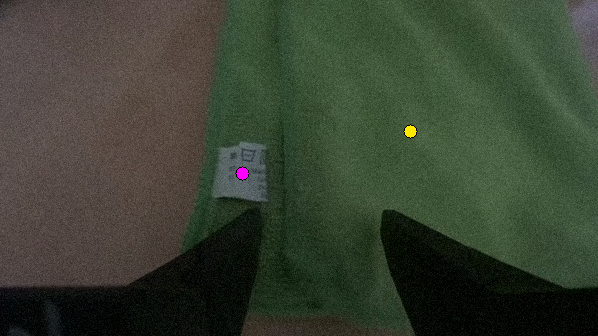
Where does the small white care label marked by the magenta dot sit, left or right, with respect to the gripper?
Left
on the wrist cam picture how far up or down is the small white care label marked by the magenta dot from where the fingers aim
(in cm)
1.6 centimeters up
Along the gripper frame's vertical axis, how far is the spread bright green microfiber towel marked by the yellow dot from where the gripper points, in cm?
2.5 centimeters up
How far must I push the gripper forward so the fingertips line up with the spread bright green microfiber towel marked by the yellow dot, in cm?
3.3 centimeters
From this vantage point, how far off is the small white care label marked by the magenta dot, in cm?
10.9 centimeters
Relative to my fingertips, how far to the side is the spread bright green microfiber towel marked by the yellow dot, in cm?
3.9 centimeters right
